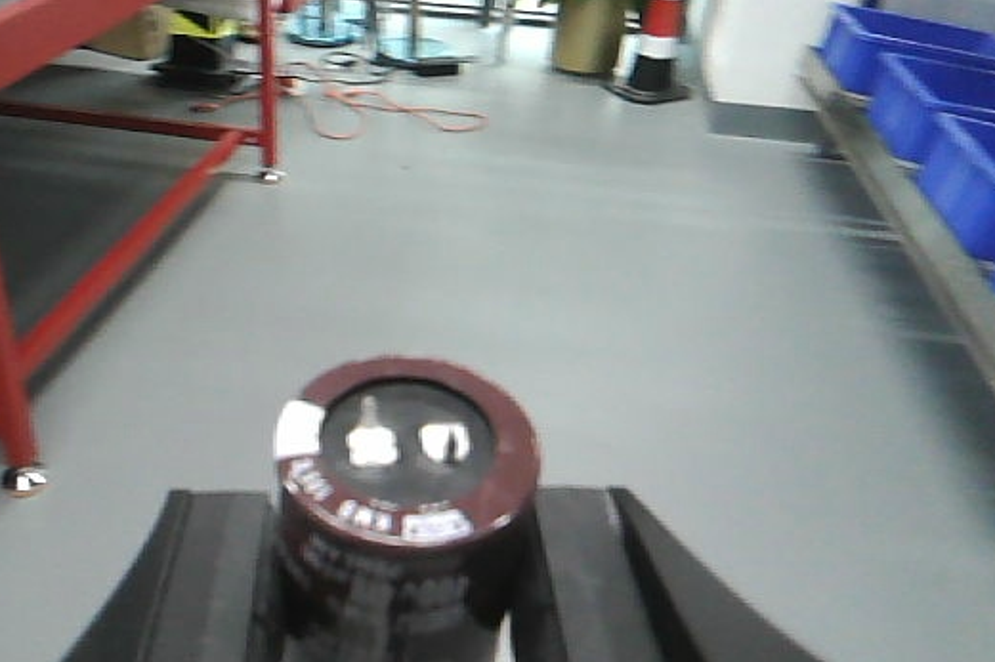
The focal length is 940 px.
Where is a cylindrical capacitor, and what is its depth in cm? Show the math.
Location: (407, 456)
Endpoints: (279, 548), (522, 548)
Span in pixels = 522 - 279 = 243 px
Actual span ≈ 2.8 cm
Depth = focal length * actual span / span in pixels = 940 * 2.8 / 243 = 10.8 cm
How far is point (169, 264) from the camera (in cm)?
225.5
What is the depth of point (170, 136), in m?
2.93
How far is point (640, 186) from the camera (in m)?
2.76
